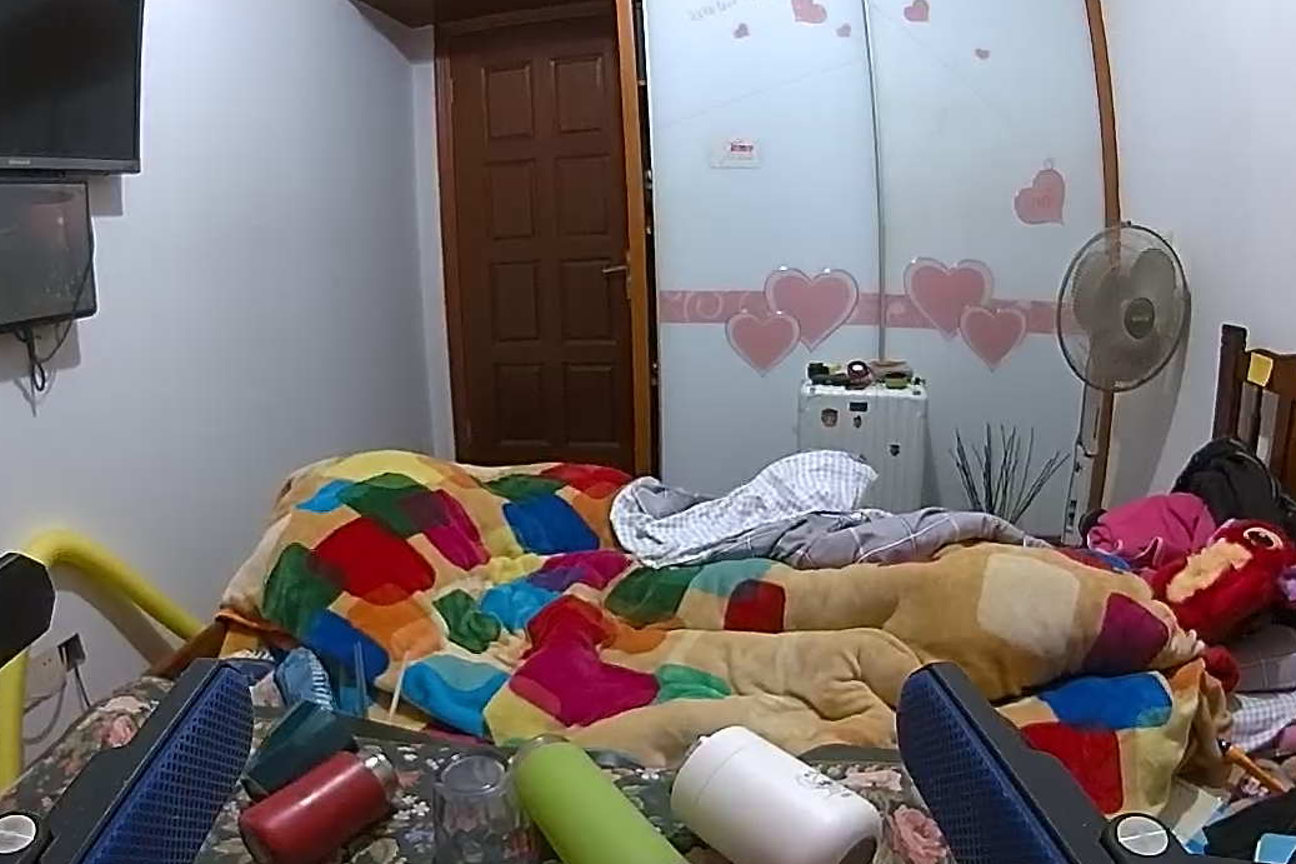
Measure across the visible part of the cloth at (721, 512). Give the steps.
Actual size ≈ 44.9 cm
Edges: (612, 531), (867, 489)
Apparent size = sqrt((867 - 612)^2 + (531 - 489)^2) = 258 px
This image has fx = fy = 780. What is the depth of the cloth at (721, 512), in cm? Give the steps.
Depth = focal length * actual size / apparent size = 780 * 44.9 / 258 = 135.7 cm
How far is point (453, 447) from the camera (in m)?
3.346
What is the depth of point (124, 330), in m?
1.570
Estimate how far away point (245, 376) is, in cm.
205.7
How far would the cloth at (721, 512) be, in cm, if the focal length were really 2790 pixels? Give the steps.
Depth = focal length * actual size / apparent size = 2790 * 44.9 / 258 = 485.5 cm
